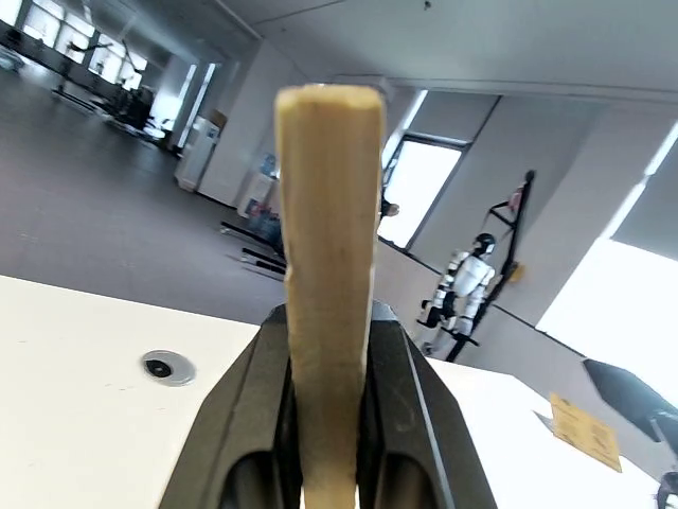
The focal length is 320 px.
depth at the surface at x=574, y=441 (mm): 843
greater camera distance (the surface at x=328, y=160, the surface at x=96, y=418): surface at x=96, y=418
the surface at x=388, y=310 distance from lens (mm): 80
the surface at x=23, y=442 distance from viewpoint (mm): 216
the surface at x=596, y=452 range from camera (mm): 844
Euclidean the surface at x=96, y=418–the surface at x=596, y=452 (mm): 1109
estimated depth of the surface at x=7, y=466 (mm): 197
